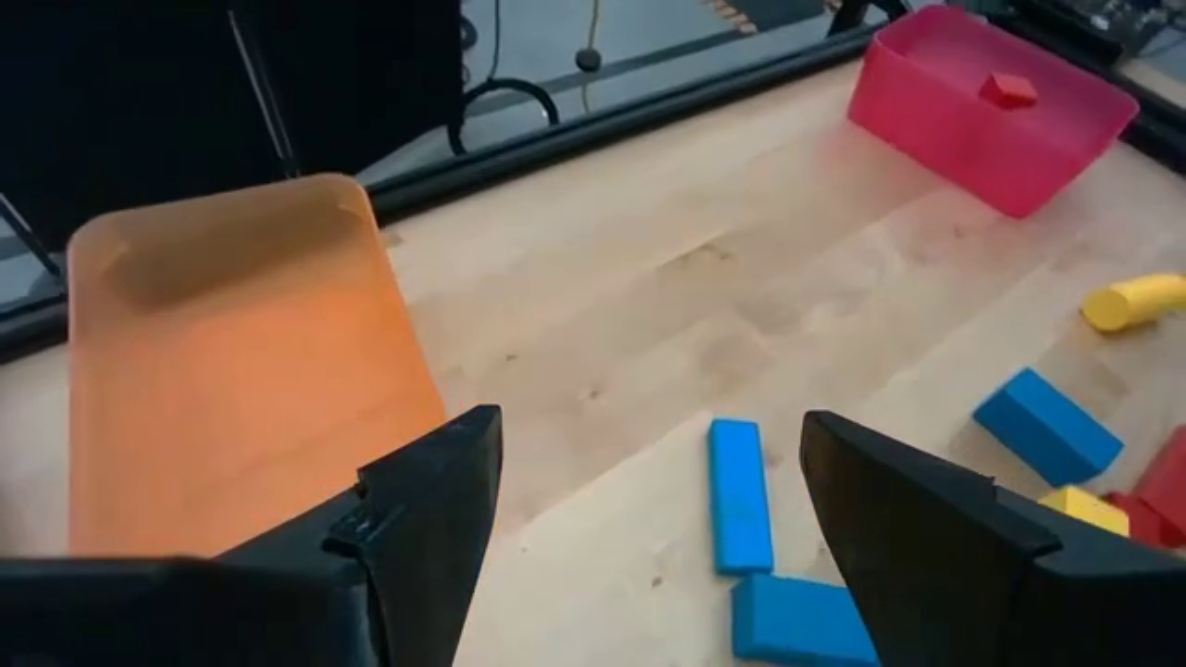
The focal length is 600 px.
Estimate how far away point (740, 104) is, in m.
0.507
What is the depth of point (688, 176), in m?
0.443
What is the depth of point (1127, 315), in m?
0.391
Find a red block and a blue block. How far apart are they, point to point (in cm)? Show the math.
Red block: pixel (1007, 89), depth ≈ 46.6 cm
Blue block: pixel (1040, 425), depth ≈ 32.3 cm
Difference in the image plane ≈ 25.5 cm
Depth difference = 46.6 - 32.3 = 14.3 cm
Total distance = √(difference in the image plane² + depth difference²) = √(25.5² + 14.3²) = 29.2 cm
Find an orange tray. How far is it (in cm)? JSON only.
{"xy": [252, 388], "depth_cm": 30.3}
